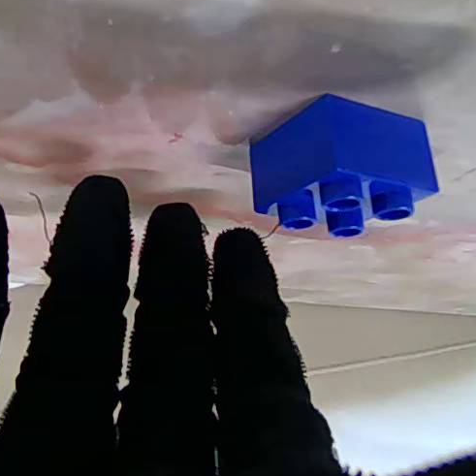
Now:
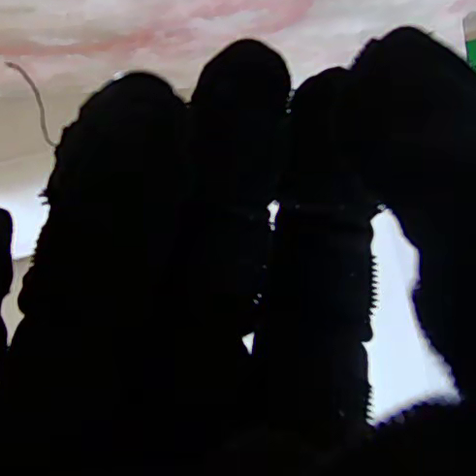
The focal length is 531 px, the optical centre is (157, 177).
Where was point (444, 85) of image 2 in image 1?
on the gripper
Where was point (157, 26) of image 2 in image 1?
out of view
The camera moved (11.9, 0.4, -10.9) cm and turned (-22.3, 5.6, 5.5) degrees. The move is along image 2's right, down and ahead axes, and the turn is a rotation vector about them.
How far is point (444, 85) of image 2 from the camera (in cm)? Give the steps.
In image 1: it moves with the camera, so can't triangulate
Estimated depth ≈ 7.9 cm
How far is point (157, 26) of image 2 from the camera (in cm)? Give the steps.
In image 1: out of view, so can't triangulate
Estimated depth ≈ 30.6 cm
